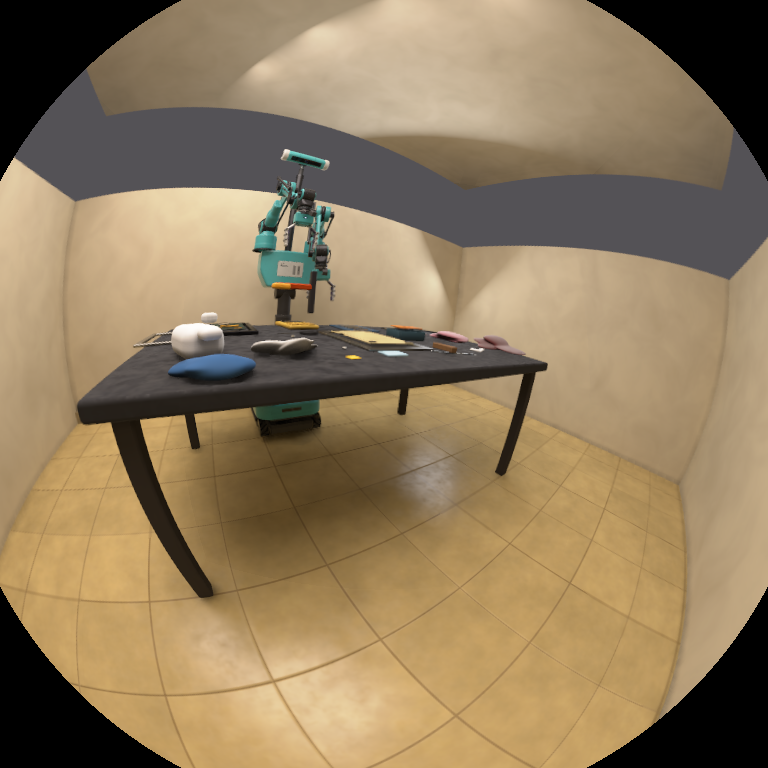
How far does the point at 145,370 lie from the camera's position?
446 mm

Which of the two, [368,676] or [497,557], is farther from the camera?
[497,557]

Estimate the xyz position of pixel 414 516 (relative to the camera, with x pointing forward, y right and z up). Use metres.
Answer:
(1.128, 0.145, -0.629)

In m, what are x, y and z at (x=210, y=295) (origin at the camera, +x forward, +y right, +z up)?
(1.651, -1.354, 0.691)

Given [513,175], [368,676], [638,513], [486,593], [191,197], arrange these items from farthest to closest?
[513,175]
[191,197]
[638,513]
[486,593]
[368,676]

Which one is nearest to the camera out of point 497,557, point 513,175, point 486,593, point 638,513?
point 486,593

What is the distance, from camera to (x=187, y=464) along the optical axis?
1.178 metres

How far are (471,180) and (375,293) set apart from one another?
2.110 meters

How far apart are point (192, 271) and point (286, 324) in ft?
3.548

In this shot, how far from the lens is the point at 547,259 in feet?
6.996

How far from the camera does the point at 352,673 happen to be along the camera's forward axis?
40.7cm

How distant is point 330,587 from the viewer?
28.13 inches

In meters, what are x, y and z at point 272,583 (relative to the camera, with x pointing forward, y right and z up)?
(0.677, -0.394, -0.705)

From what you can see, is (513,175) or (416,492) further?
(513,175)

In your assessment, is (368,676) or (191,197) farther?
(191,197)

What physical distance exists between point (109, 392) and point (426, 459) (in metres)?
1.625

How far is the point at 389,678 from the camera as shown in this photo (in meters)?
0.399

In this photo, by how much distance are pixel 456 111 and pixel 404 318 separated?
2238 mm

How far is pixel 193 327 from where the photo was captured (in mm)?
541

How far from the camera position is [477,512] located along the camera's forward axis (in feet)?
3.820

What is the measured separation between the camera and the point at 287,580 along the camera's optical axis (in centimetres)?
70.6

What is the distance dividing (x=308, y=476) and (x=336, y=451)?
0.315m

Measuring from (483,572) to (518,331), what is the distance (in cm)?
244.7
